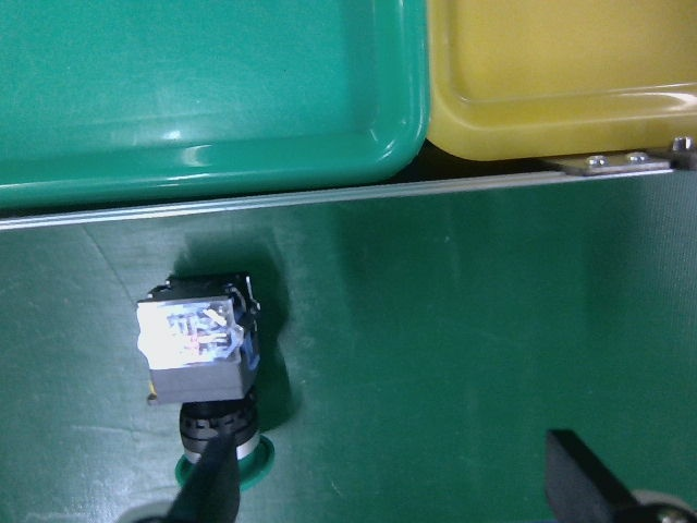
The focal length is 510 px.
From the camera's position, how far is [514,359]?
0.201 meters

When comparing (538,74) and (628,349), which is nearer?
(628,349)

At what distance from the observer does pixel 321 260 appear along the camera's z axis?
192 mm

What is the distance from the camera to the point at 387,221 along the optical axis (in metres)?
0.187

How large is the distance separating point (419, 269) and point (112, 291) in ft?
0.392

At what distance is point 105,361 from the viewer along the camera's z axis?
206mm

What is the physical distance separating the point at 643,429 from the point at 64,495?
0.251m

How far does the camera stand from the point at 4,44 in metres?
0.232

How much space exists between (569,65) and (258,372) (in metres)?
0.193

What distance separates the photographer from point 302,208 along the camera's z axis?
186 millimetres

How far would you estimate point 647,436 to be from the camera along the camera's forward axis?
0.209 meters

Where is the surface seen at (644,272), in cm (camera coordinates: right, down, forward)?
(11.0, 0.4, 18.9)

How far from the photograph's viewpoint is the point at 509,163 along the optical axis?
0.724 feet

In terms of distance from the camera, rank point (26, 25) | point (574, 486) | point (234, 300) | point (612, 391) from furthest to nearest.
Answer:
point (26, 25) → point (612, 391) → point (234, 300) → point (574, 486)

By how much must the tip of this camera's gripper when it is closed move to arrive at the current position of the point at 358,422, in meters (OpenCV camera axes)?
(-0.008, 0.009, 0.050)

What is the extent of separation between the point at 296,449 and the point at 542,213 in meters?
0.138

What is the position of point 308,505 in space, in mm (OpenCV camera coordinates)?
(-18, 107, 222)

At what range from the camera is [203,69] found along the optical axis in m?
0.232

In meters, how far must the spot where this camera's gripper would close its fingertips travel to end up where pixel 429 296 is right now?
0.059

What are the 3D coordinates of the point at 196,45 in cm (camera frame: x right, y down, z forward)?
(-7.0, -9.8, 23.0)

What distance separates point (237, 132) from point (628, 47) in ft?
0.600

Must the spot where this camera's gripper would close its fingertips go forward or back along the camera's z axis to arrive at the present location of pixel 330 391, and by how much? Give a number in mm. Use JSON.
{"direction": "forward", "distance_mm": 47}

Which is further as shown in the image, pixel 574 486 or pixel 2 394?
pixel 2 394

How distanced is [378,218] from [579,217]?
7.3 centimetres

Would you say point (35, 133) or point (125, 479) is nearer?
point (125, 479)

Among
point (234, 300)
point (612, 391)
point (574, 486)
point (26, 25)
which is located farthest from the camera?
point (26, 25)

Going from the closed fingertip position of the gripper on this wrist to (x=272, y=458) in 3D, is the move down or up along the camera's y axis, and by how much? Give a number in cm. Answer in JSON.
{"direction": "down", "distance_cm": 2.5}
